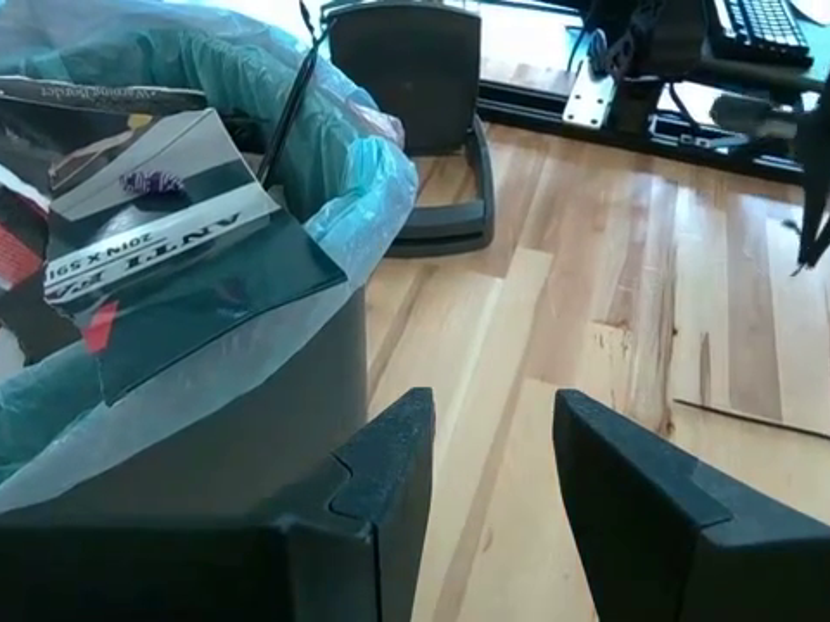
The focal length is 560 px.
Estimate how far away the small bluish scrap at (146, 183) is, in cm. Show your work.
Actual size: about 2.7 cm
Edge pixels: (121, 183), (182, 183)
Size in the image = 182 - 121 = 61 px
Distance from the camera = focal length * actual size / size in the image = 560 * 2.7 / 61 = 24.8 cm
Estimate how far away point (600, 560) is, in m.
0.08
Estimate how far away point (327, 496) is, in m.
0.06
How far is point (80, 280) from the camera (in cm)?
19.7
